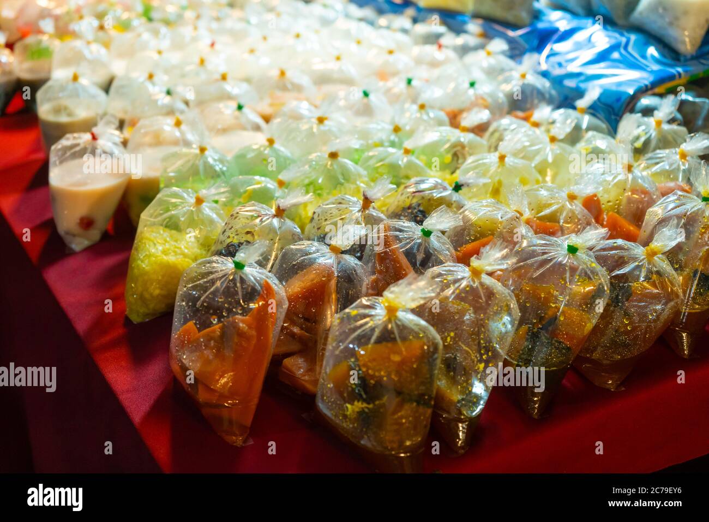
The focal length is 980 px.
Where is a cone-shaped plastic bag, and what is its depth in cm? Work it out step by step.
Location: (468, 339)
Edges: (454, 449), (487, 246)
Apparent span = sqrt((487 - 454)^2 + (449 - 246)^2) = 206 px
Actual span ≈ 16.5 cm
Depth = focal length * actual span / apparent span = 980 * 16.5 / 206 = 78.5 cm
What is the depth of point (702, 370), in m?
0.89
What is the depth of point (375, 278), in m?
0.86
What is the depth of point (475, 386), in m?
0.79
